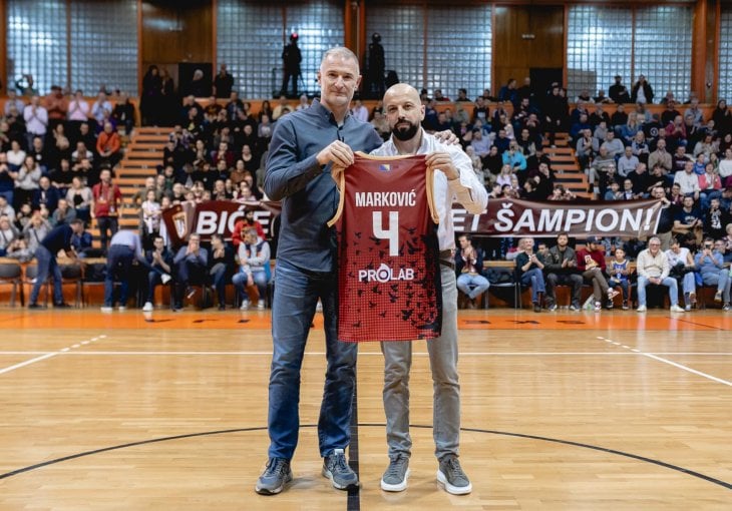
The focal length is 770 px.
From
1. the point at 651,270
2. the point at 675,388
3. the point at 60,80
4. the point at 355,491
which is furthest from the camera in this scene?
the point at 60,80

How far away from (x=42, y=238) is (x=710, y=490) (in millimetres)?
11843

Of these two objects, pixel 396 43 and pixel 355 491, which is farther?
pixel 396 43

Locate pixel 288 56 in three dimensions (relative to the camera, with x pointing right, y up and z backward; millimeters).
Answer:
(-2074, 5312, -20453)

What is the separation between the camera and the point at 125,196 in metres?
17.0

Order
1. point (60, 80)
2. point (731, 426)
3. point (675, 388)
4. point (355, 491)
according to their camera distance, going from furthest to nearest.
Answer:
point (60, 80)
point (675, 388)
point (731, 426)
point (355, 491)

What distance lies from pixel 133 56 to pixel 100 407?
18.5m

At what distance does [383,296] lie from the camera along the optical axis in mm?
3568

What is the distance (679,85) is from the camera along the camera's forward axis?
2217 centimetres

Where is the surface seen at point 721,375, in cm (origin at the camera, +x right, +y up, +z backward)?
(305, -103, -658)

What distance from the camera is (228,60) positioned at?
21891mm

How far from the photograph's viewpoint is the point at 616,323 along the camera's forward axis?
10875 millimetres

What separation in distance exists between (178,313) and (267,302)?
5.12ft

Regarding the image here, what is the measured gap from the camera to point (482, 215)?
13234mm

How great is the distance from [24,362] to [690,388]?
588 cm

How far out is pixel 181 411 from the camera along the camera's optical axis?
5.11m

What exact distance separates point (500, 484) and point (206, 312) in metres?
9.39

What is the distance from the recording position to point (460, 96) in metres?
19.9

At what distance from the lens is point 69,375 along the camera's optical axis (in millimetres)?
6523

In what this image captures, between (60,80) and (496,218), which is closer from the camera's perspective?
(496,218)

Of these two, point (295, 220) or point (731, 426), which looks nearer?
point (295, 220)

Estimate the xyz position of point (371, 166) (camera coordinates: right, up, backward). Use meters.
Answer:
(0.03, 0.41, -3.52)

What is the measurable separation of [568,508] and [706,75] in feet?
70.7
